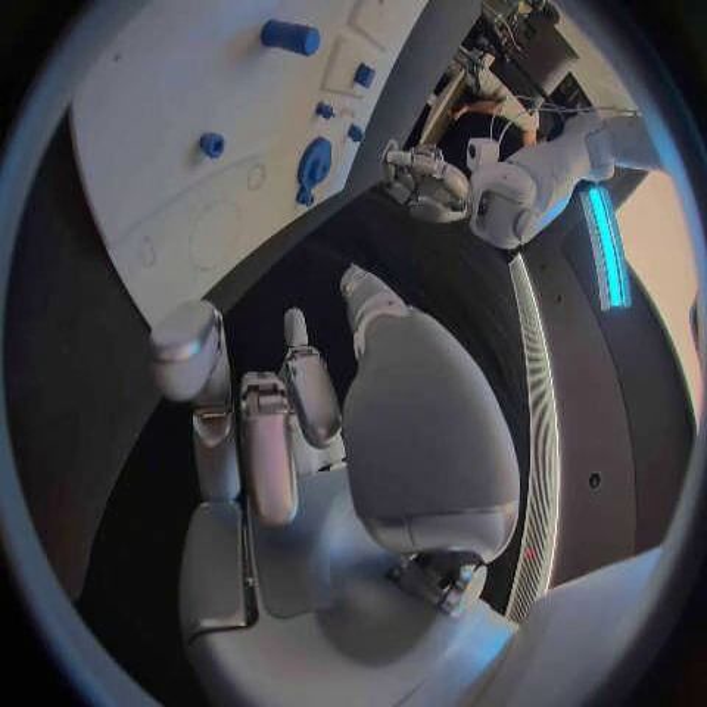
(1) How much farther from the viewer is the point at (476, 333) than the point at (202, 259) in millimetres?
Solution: Just about 945 mm.
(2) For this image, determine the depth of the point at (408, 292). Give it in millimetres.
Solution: The camera is 947 mm from the point at (408, 292).
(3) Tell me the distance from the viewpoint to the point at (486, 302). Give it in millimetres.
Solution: Estimated at 1347 mm.
